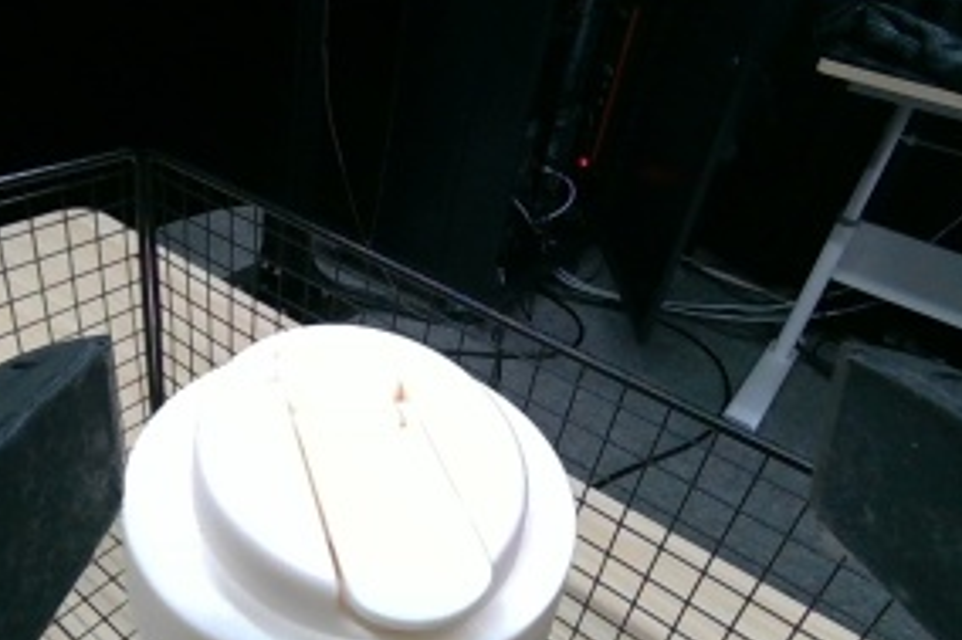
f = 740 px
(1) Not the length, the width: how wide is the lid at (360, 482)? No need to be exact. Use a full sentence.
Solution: The real width of the lid at (360, 482) is roughly 6 centimetres.
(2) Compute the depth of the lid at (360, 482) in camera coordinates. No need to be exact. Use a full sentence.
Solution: The z-distance from the camera to the lid at (360, 482) is 13 centimetres.
